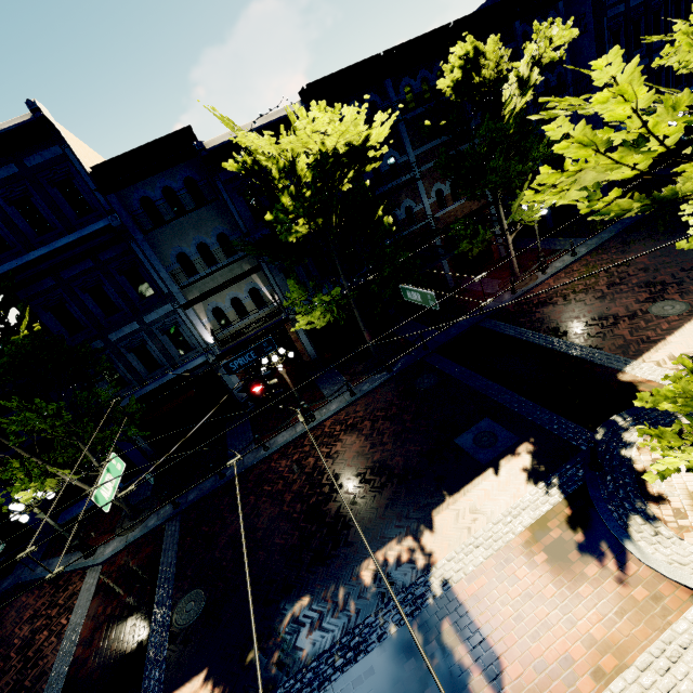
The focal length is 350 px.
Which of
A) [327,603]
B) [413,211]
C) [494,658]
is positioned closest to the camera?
[494,658]

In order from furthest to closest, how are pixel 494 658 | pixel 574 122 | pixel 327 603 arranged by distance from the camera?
pixel 574 122
pixel 327 603
pixel 494 658

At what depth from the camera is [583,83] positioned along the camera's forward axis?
20609 mm

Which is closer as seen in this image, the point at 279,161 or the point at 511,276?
the point at 279,161

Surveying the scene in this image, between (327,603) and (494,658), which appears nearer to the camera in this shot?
(494,658)

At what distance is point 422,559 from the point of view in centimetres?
827

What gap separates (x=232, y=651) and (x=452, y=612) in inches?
212

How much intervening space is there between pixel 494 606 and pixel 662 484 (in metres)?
4.50

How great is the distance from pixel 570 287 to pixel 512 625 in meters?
13.8

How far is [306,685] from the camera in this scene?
23.3ft

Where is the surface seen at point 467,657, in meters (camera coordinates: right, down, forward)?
(2.24, 5.79, 6.44)

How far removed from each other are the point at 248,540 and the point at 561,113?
12476mm

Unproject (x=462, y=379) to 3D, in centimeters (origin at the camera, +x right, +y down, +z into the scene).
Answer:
(445, 126, 1324)

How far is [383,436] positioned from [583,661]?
7.39m

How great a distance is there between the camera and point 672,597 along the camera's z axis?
5992mm

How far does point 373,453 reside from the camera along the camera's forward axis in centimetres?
1194

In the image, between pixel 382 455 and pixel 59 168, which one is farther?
pixel 59 168

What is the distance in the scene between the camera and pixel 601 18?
18.3m

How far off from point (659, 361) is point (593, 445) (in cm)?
463

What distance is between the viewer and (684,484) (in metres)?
7.32

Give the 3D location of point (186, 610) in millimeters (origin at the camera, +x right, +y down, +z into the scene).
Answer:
(-4505, 7437, 9773)

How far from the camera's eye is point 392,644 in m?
7.09

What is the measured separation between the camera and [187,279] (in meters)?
14.6
